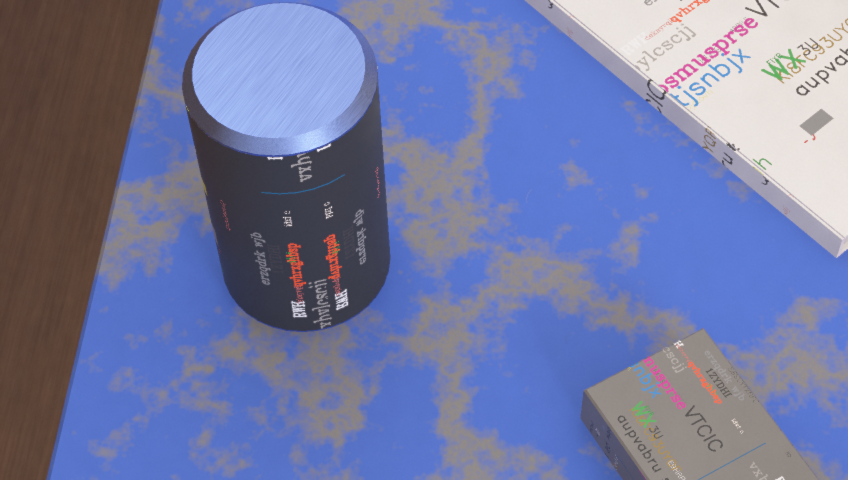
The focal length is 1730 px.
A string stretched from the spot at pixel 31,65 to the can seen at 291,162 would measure 82 cm.
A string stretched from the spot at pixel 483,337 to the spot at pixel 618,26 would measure 15 cm.
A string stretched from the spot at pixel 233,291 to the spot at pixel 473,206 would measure 10 cm.
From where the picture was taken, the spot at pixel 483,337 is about 66 cm away.
